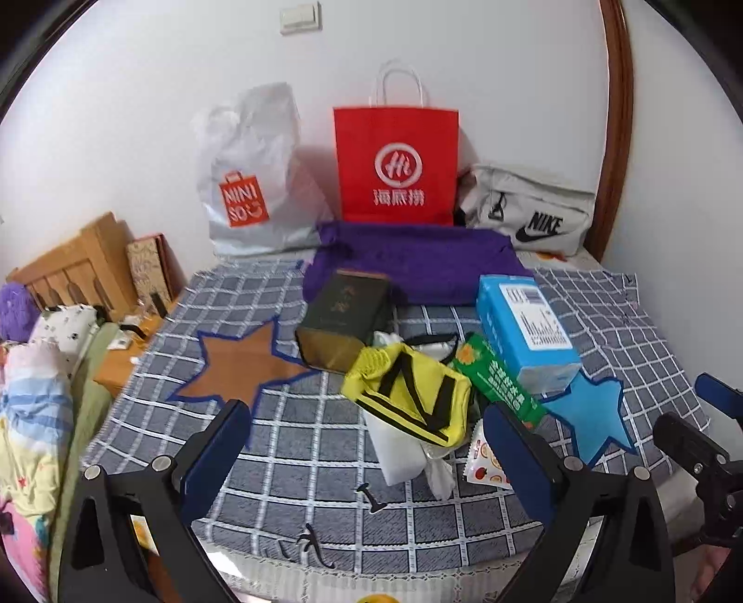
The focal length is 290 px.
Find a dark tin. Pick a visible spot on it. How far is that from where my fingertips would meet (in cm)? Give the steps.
Where the fingertips would meet: pixel (366, 396), depth: about 13.1 cm
Dark tin: pixel (344, 318), depth: about 29.6 cm
Forward = object depth - fingertip depth = 29.6 - 13.1 = 16.5 cm
Right of the fingertips: about -2.3 cm
Down from the fingertips: about -3.9 cm
Straight-line distance = sqrt(forward^2 + right^2 + down^2) = sqrt(16.5^2 + (-2.3)^2 + (-3.9)^2) = 17.1 cm
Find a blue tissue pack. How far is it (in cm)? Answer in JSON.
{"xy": [527, 332], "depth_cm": 27.9}
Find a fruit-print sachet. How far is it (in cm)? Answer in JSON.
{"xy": [483, 462], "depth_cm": 21.4}
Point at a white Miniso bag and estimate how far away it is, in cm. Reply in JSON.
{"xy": [251, 176], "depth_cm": 39.9}
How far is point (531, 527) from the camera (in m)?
0.173
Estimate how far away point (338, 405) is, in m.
0.287
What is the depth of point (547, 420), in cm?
25.2
